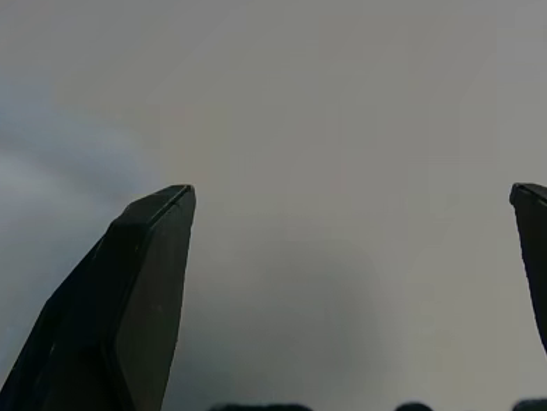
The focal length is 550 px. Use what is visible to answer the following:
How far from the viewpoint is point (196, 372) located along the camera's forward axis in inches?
7.24

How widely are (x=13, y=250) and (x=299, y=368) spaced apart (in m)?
0.119

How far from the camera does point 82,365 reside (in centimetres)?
8.0

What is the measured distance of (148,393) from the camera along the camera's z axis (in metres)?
0.093

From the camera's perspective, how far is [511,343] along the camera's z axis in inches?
7.19

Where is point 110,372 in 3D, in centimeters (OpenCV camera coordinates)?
(-2.3, 2.4, 8.2)

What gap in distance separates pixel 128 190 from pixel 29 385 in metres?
0.163

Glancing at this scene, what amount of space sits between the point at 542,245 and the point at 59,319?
0.088m

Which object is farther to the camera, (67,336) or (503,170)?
(503,170)

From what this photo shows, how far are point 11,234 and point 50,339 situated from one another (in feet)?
0.512

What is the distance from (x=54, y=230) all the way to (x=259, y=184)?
8.2 cm

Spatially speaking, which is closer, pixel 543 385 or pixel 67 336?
pixel 67 336

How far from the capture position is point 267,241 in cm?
21.2

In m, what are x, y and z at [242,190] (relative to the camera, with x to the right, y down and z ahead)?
(-0.012, -0.007, 0.229)

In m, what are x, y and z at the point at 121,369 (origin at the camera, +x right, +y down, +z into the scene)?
(-0.022, 0.024, 0.083)

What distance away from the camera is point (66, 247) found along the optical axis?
21.6 centimetres

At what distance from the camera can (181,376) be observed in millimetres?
184

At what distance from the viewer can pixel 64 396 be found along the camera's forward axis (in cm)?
7.7

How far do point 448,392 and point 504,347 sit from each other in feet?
0.085

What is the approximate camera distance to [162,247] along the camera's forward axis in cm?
10.4
